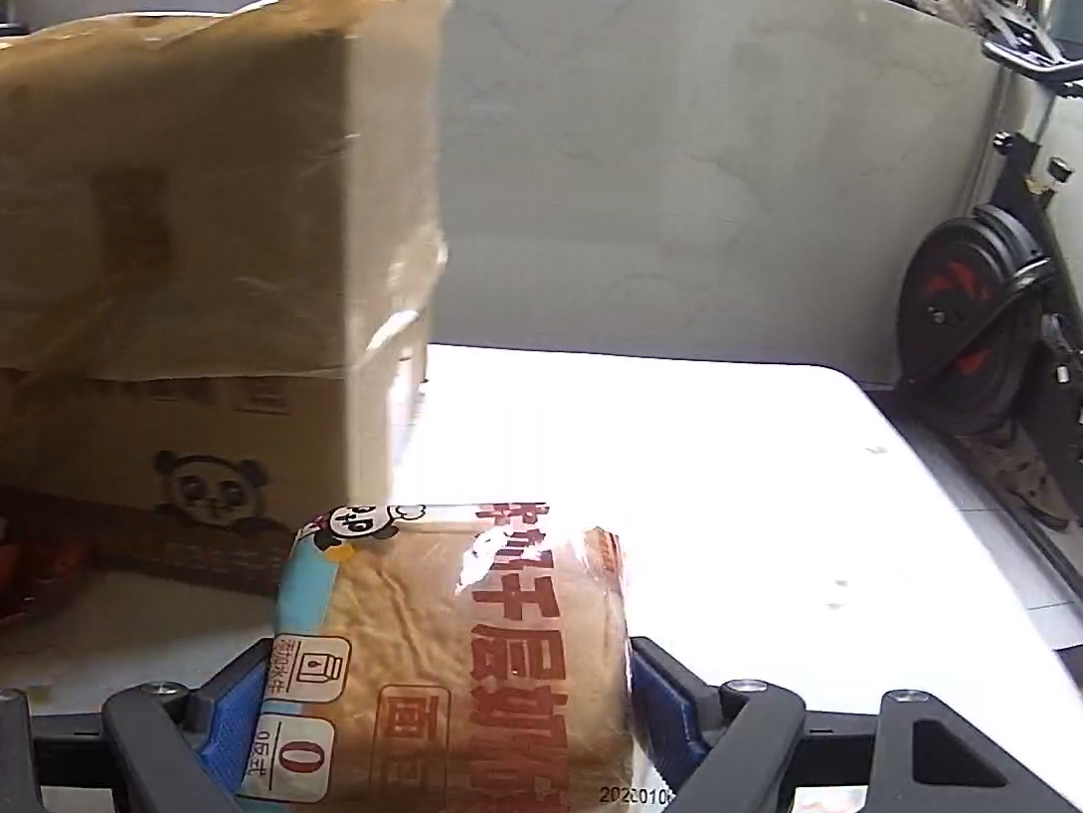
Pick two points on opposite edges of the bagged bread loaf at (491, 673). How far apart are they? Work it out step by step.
Physical size ≈ 5.7 cm
Endpoints: (270, 666), (626, 678)
Apparent size = √((626 − 270)² + (678 − 666)²) = 356 px
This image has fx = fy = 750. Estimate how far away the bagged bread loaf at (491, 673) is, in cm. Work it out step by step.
Distance = focal length × physical size ÷ apparent size = 750 × 5.7 ÷ 356 = 12.0 cm
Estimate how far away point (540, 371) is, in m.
0.505
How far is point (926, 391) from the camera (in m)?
1.441
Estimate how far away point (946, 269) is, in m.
1.317
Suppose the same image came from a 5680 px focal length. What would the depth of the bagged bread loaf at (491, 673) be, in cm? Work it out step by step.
Distance = focal length × physical size ÷ apparent size = 5680 × 5.7 ÷ 356 = 90.9 cm
